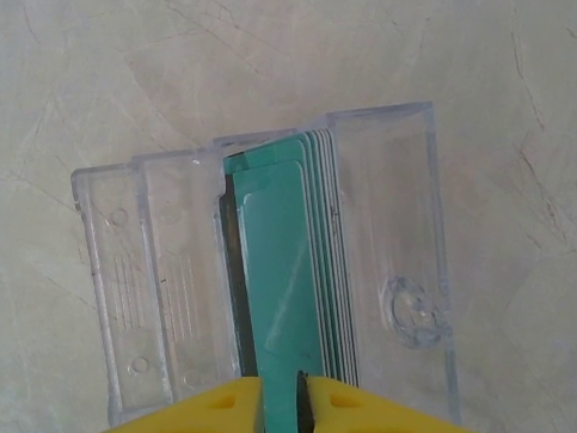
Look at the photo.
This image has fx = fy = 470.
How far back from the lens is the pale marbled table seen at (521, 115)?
Looks like 8.3 in.
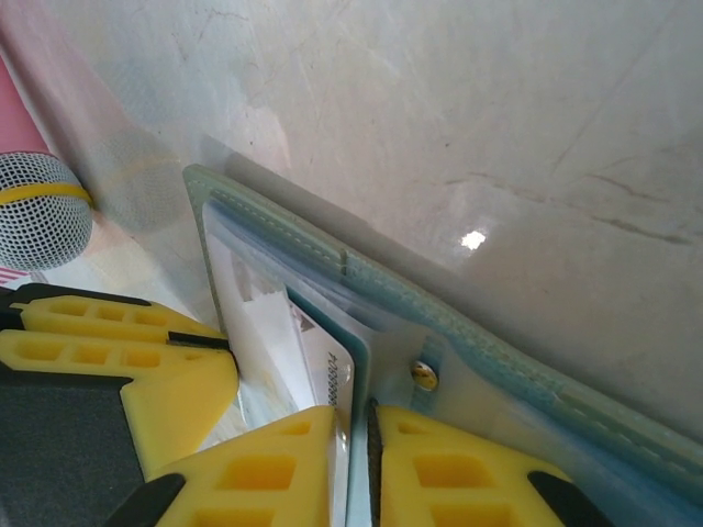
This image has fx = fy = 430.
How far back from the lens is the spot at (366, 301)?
Looks like 3.4 in.
